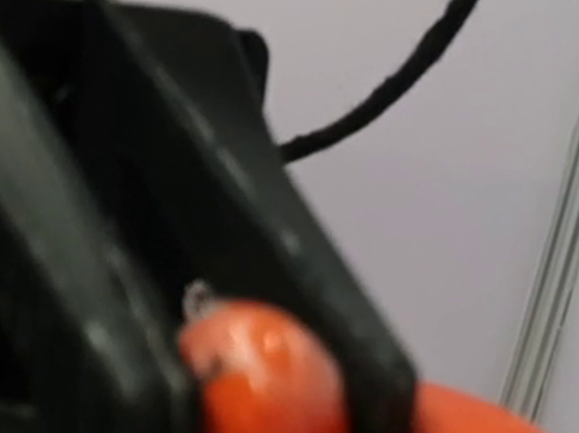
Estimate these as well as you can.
[request] From where this photo was taken, how far away is pixel (289,418)? No need to be exact.
[reply] About 6 centimetres from the camera.
[request] Could you estimate how far pixel (232,49) is from the camera? No need to be exact.
[reply] Depth: 12 centimetres.
[request] How do pixel (334,18) and pixel (330,311) compare, which is closer to the camera?
[reply] Pixel (330,311), by the look of it.
[request] Measured from the camera, is pixel (533,11) farther than pixel (287,385)? Answer yes or no.
[reply] yes
[request] I need to know: is pixel (560,0) over 210 centimetres from the camera? Answer yes or no.
[reply] no
